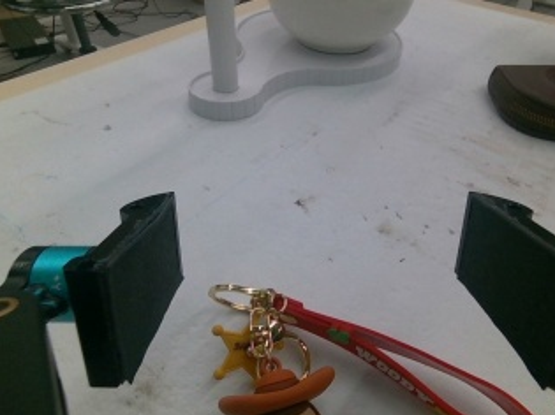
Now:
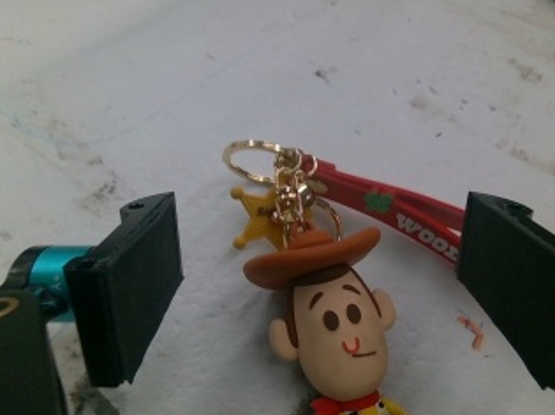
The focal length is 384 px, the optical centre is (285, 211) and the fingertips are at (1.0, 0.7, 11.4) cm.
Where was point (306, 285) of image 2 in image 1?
out of view
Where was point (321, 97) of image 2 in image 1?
[300, 225]
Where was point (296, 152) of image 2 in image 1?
[268, 293]
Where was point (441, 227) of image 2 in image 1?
[392, 363]
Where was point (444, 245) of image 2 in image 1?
[397, 376]
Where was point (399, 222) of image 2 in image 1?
[358, 352]
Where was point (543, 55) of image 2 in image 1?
[498, 178]
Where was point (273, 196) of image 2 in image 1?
[248, 332]
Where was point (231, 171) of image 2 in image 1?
[216, 302]
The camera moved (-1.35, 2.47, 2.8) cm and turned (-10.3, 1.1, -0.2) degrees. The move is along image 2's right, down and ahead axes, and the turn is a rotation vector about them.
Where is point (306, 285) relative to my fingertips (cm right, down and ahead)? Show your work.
Same point in image 1: out of view, so can't triangulate
Estimated depth: about 10.6 cm
Right of the camera = (x - centre x) * depth / focal length = (306 - 285) * 10.6 / 384 = 0.6 cm
Down from the camera = (y - centre y) * depth / focal length = (285 - 211) * 10.6 / 384 = 2.0 cm
From the fingertips = (right, down, depth) - fingertips = (0.6, 2.0, 10.6) - (1.0, 0.7, 11.4) = (-0.4, 1.3, -0.8) cm
Between the fingers? maybe
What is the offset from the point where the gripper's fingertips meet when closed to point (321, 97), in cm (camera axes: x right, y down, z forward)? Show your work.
Same point in image 1: (300, 225)
Lens distortion: small
Without the rotation = (300, 225) rotated by (10.3, -1.1, 0.2) degrees = (293, 156)
Parallax in y = 156 - 97 = 59 px
Pixels from centre = 156 - 211 = -55 px
Depth = (focal length * move down - pixels from centre * move ahead) / parallax = (384 * 2.47 - (-55) * 2.8) / 59 = (948.48 - (-154)) / 59 = 1102.48 / 59 = 18.7 cm
Right of the camera = (x - centre x) * depth / focal length = (321 - 285) * 18.7 / 384 = 1.8 cm
Down from the camera = (y - centre y) * depth / focal length = (97 - 211) * 18.7 / 384 = -5.6 cm
From the fingertips = (right, down, depth) - fingertips = (1.8, -5.6, 18.7) - (1.0, 0.7, 11.4) = (0.8, -6.3, 7.3) cm
Between the fingers? no
